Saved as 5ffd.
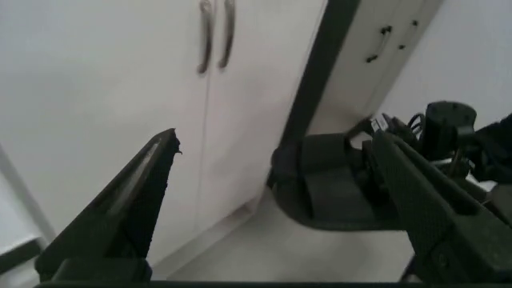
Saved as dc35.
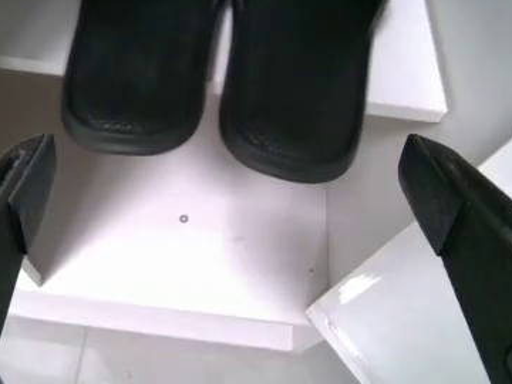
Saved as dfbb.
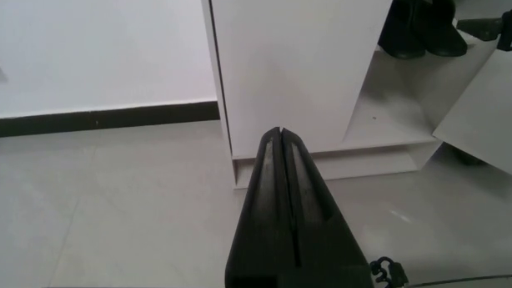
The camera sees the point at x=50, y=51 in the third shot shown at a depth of five hundred forty-five millimetres.
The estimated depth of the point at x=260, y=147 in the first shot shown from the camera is four hundred ninety-six millimetres.
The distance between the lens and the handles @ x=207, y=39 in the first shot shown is two hundred seventy-six millimetres.
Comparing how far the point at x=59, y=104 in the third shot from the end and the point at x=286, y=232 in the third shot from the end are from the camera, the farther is the point at x=286, y=232 in the third shot from the end.
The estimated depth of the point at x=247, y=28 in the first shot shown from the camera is three hundred eighteen millimetres.
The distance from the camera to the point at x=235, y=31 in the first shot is three hundred three millimetres.
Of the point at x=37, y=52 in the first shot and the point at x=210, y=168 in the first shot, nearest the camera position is the point at x=37, y=52 in the first shot.
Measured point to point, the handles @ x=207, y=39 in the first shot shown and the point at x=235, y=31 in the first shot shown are forty-three millimetres apart.
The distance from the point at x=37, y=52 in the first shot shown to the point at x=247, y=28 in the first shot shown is two hundred sixteen millimetres.
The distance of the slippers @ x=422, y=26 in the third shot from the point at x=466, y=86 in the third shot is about one hundred thirty millimetres.
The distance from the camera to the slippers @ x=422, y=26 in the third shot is four hundred twenty-six millimetres.
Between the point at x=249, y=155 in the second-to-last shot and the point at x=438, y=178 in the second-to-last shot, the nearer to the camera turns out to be the point at x=438, y=178 in the second-to-last shot.
